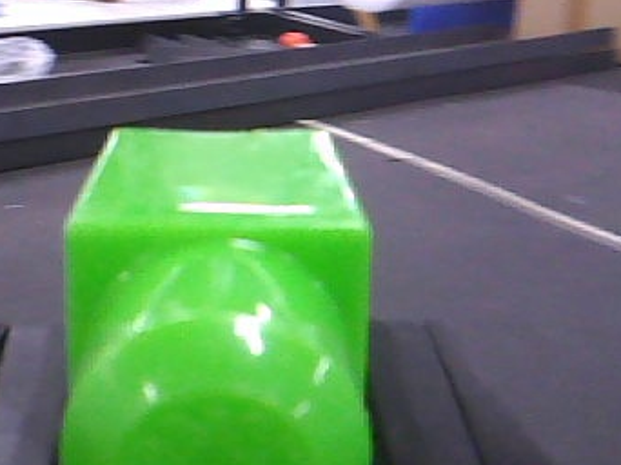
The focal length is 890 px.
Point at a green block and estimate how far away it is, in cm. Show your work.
Position in the image: (218, 222)
Edge pixels: (68, 365), (367, 365)
Span in the image = 367 - 68 = 299 px
Actual span ≈ 3.1 cm
Distance = focal length * actual span / span in the image = 890 * 3.1 / 299 = 9.2 cm
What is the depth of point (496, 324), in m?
0.799
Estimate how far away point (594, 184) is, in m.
1.105
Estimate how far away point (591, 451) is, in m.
0.635
